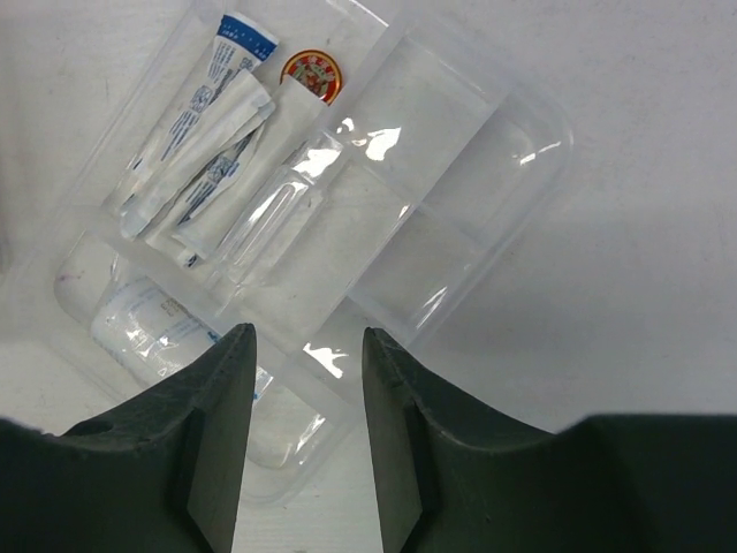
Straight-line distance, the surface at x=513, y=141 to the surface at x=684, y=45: 74 mm.
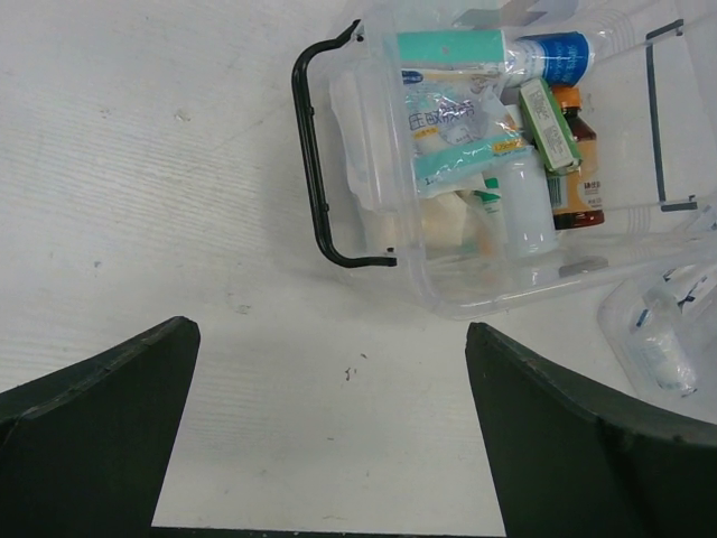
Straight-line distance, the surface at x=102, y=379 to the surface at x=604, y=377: 412 mm.
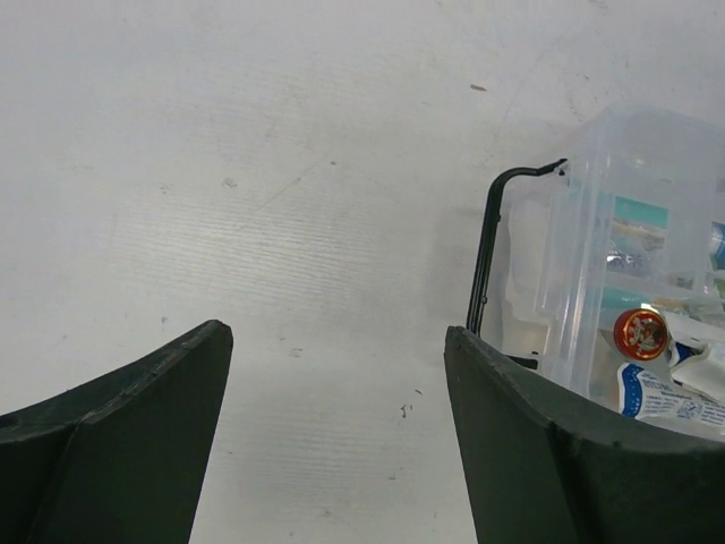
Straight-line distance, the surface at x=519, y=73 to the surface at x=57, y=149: 327 mm.
